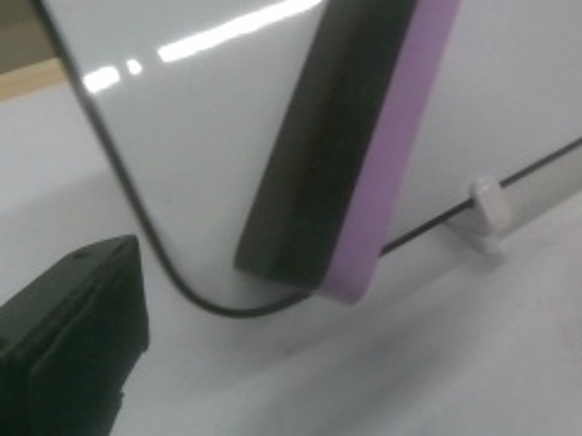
Compare the depth of the eraser seen at column 353, row 128 and the spot at pixel column 451, row 288. Which is farther? Reply in plain English.
Answer:
The spot at pixel column 451, row 288 is deeper.
Find which of the spot at pixel column 391, row 61 and the spot at pixel column 58, row 338 lies farther from the camera. Reply in plain English.
Answer:
That would be the spot at pixel column 391, row 61.
The spot at pixel column 489, row 92 is how far from the camera? Reply in plain English.
Answer:
Roughly 8.3 inches.
depth of the spot at pixel column 226, row 247
Reply in plain English.
Answer:
Roughly 7.0 inches from the viewpoint.
What depth does the camera see the spot at pixel column 199, row 331 at? Reply in plain English.
Answer:
8.3 inches or so.
How far is the spot at pixel column 58, row 140 from where the picture was taken? Reply in plain English.
Answer:
It's about 12.4 inches away.
Next, the distance between the spot at pixel column 58, row 140 and the eraser seen at column 353, row 128. Reply in plain English.
Answer:
Straight line: 9.1 inches.
